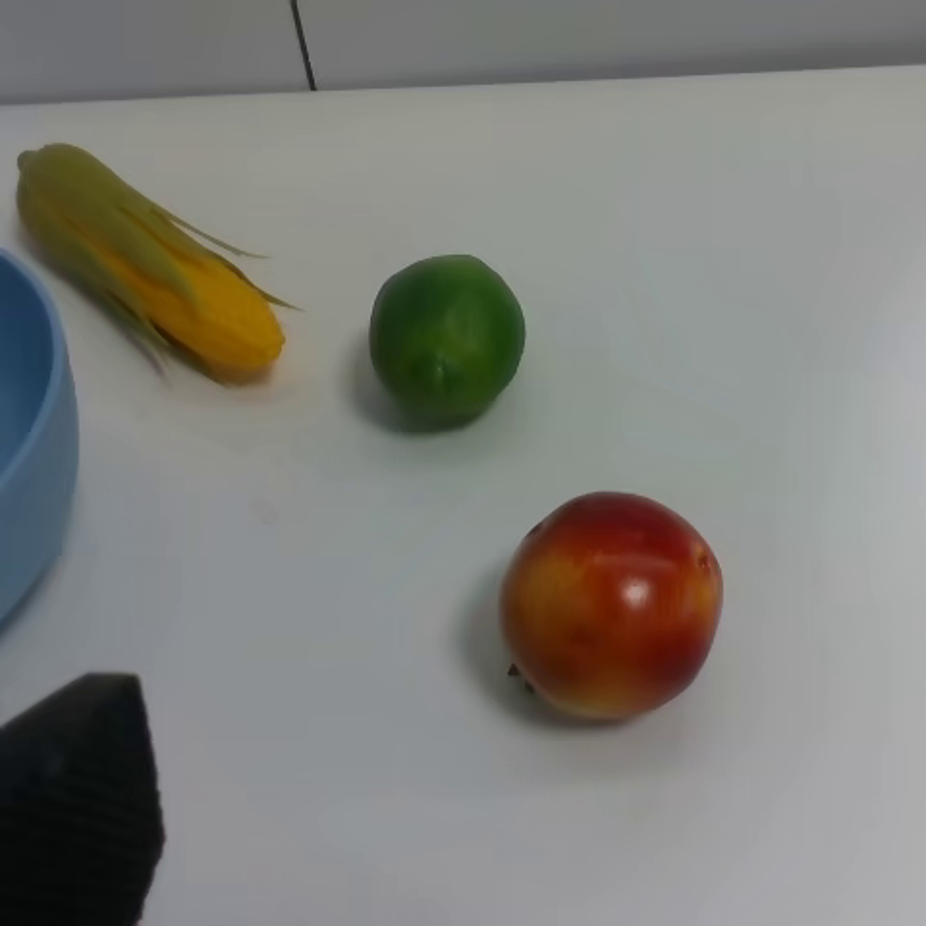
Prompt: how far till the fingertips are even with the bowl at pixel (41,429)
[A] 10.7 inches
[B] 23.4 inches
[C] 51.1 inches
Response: [A]

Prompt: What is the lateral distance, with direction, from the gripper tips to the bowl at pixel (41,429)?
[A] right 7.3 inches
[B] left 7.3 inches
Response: [B]

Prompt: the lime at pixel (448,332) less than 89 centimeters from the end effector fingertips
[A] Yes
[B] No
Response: [A]

